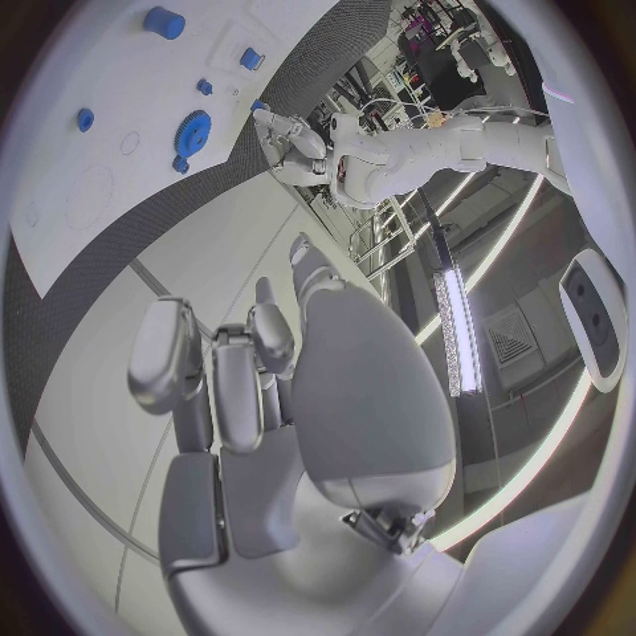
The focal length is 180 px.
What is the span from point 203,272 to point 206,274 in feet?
0.067

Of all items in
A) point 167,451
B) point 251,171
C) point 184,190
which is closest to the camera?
point 184,190

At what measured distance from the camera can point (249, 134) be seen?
0.318 m

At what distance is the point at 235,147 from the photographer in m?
0.311

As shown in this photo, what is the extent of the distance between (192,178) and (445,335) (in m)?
0.748

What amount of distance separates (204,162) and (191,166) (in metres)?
0.037

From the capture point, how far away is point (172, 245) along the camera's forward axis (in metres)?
0.794

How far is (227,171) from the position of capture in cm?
37.2

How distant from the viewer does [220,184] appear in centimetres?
39.7

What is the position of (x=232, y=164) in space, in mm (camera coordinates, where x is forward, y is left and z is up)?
(368, 203, 313)

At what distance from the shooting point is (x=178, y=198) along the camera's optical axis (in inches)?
10.30

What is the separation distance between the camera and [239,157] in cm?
36.4

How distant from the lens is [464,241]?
5.711ft

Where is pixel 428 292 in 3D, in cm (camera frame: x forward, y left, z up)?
(179.8, -135.2, 23.5)

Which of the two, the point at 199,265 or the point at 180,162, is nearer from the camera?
the point at 180,162

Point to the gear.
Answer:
(194, 133)

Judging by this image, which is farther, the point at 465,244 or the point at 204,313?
the point at 465,244

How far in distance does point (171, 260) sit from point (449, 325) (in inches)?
51.47
